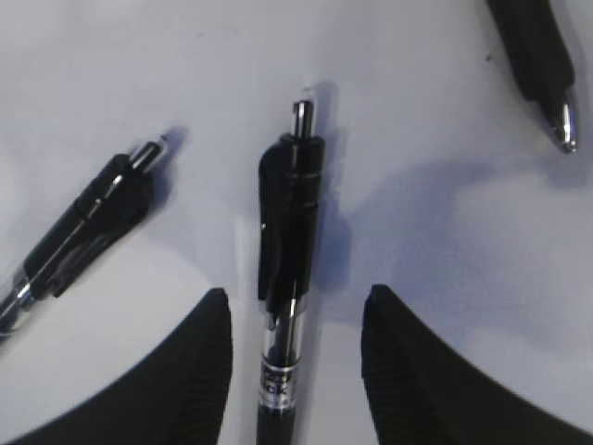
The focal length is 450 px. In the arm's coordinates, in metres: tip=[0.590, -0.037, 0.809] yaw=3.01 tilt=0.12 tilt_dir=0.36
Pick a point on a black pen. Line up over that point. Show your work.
Black pen: pixel (114, 203)
Going straight down, the gripper lands at: (294, 296)
Offset right in the picture ≈ -0.047 m
Offset up in the picture ≈ 0.025 m
Picture right, in the arm's axes = (cos(yaw), sin(yaw)) = (cos(3.01), sin(3.01)) = (-0.991, 0.131)
Picture up, in the arm's axes = (-sin(yaw), cos(yaw)) = (-0.131, -0.991)
Move = offset right × picture right + offset up × picture up = -0.047 × (-0.991, 0.131) + 0.025 × (-0.131, -0.991) = (0.043, -0.031) m
New position = tip + move = (0.590, -0.037) + (0.043, -0.031) = (0.633, -0.068) m
Distance to move = √(0.043² + (-0.031)²) = 0.053 m
Lined up before the move (within 0.02 m)? 0.053 ≥ 0.02, so no
